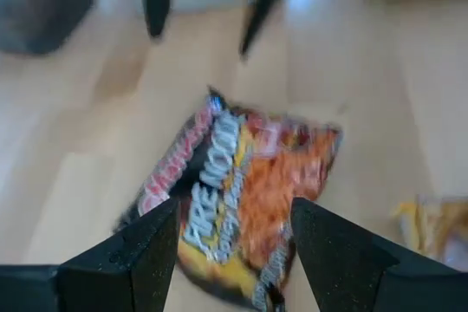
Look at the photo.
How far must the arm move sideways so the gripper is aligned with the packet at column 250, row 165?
Right: 16 millimetres
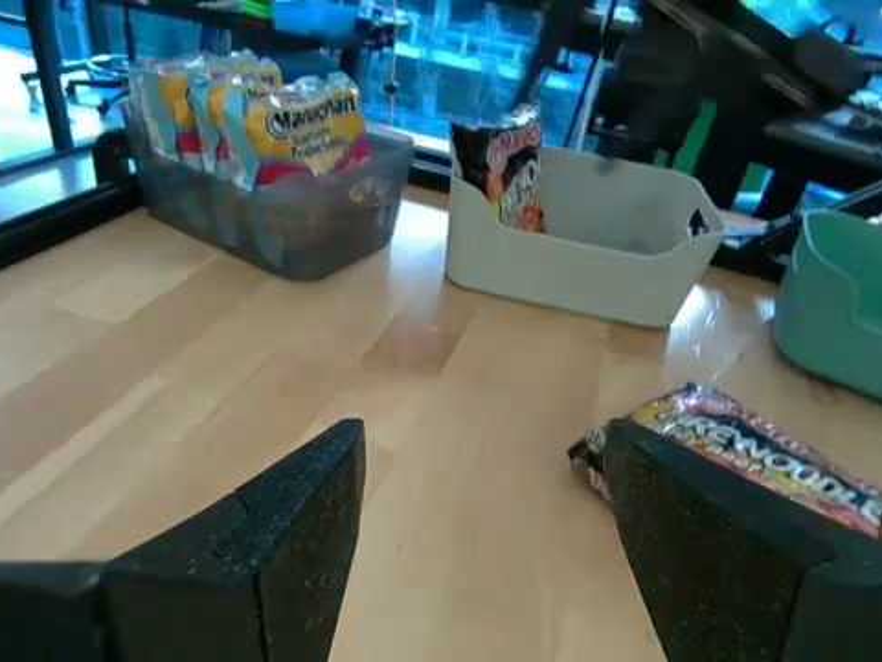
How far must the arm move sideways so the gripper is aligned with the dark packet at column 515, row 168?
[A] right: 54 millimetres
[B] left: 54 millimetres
[A]
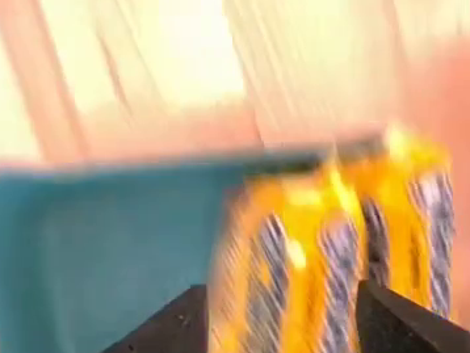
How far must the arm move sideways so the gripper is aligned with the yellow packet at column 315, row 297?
Right: 19 millimetres
